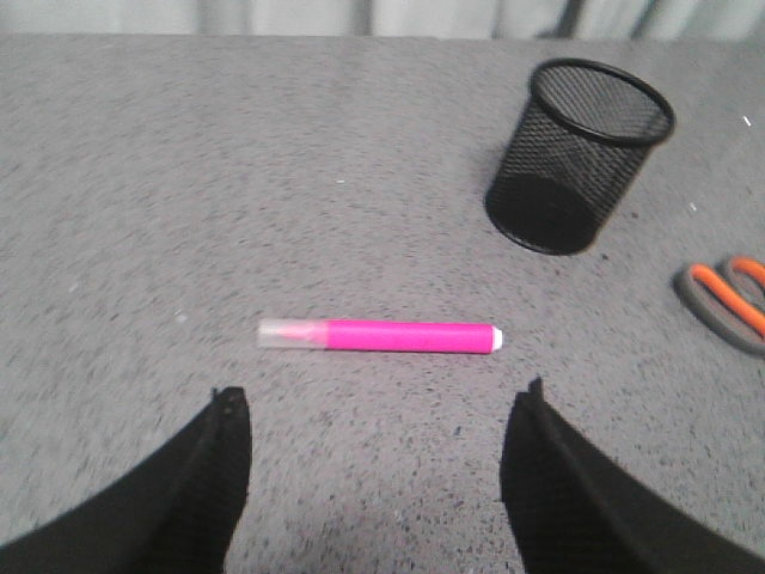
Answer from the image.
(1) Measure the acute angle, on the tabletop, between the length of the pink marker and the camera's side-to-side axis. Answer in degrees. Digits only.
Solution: 4
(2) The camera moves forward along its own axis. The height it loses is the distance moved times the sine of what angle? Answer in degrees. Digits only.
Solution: 49
